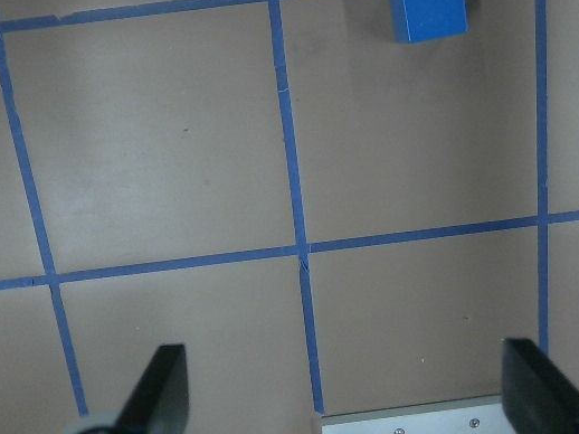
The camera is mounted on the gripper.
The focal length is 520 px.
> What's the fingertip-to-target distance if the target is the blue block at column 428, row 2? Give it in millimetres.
327 mm in a straight line.
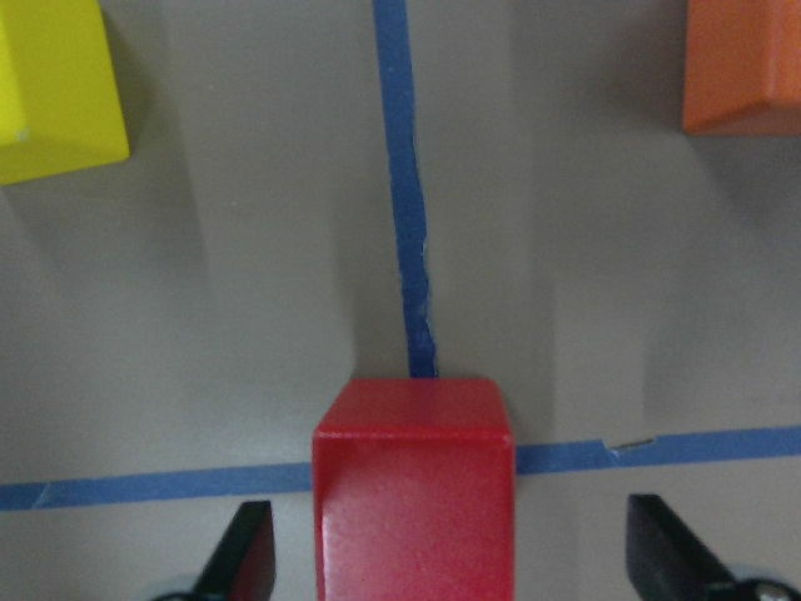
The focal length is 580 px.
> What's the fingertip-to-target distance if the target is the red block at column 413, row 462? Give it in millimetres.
29 mm in a straight line.
